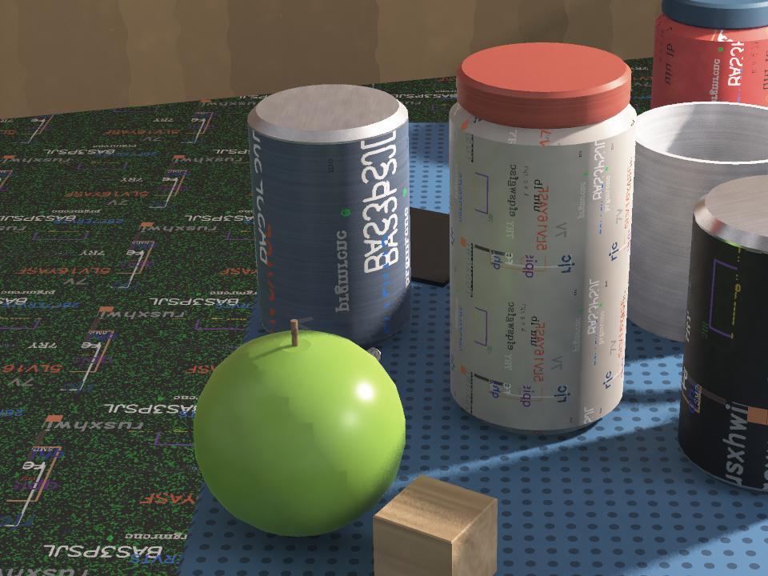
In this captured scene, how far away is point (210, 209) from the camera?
3.207 meters

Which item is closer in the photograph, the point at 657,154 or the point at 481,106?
the point at 481,106

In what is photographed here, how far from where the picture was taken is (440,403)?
686 mm

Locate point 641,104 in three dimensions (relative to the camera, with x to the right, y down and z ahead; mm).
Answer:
(619, -442, 3748)

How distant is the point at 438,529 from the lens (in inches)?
21.32

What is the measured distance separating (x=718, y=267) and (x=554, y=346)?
8.1 cm

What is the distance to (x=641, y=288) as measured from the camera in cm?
74.1

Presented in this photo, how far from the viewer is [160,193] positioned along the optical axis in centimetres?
329.3

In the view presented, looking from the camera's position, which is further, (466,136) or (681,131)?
(681,131)

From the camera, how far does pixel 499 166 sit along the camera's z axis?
607 millimetres

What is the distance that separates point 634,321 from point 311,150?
18.4 cm

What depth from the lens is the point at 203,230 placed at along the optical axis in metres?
3.109

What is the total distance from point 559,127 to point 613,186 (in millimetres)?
36

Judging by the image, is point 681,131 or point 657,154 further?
point 681,131

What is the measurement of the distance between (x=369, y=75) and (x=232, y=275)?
1.162 metres

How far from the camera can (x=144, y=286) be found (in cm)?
287.7

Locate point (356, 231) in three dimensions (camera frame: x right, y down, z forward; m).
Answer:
(-0.012, -0.026, 0.704)
